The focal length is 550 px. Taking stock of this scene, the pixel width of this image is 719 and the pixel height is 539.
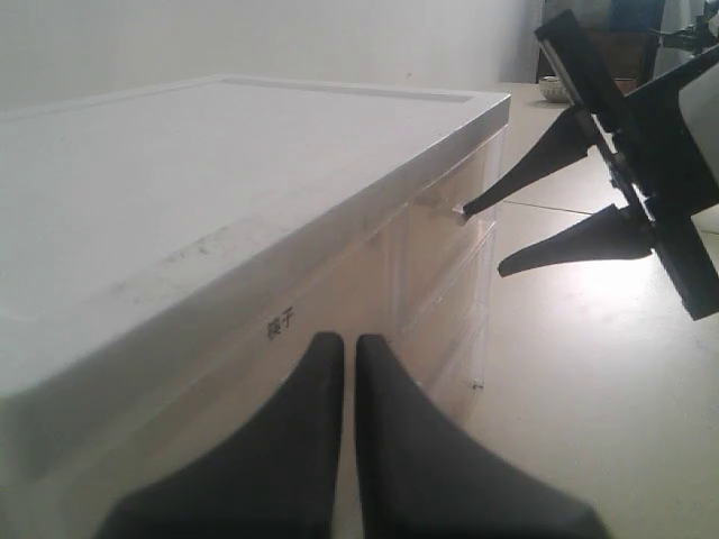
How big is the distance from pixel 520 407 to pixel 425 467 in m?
0.415

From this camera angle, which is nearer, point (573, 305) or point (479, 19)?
point (573, 305)

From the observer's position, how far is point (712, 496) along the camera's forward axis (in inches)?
14.39

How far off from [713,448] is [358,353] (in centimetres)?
41.5

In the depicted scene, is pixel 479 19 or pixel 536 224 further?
pixel 479 19

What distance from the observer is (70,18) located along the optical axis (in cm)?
52.9

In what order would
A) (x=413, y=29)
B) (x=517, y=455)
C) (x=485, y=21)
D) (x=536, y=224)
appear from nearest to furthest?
(x=517, y=455), (x=536, y=224), (x=413, y=29), (x=485, y=21)

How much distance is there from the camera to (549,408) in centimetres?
44.6

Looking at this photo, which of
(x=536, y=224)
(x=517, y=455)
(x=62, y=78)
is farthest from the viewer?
(x=536, y=224)

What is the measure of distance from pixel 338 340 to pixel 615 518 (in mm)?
329

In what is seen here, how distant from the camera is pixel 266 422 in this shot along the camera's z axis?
7.8 cm

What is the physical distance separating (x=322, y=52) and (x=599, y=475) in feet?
2.475

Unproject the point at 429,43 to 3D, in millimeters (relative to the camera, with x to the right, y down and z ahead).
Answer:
(173, -481, 1326)

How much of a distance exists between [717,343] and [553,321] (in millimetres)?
144

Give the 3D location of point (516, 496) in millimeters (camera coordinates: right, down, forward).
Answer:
(17, 26, 58)

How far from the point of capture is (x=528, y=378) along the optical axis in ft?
1.582

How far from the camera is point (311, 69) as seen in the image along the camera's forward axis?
0.901 meters

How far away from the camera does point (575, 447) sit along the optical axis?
1.336 ft

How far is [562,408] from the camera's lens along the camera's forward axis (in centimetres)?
44.6

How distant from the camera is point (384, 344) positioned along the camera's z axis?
0.108 m

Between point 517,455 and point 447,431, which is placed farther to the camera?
point 517,455

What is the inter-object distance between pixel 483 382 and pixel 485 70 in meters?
1.525

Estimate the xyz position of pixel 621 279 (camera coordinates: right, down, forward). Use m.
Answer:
(0.306, 0.040, 0.644)
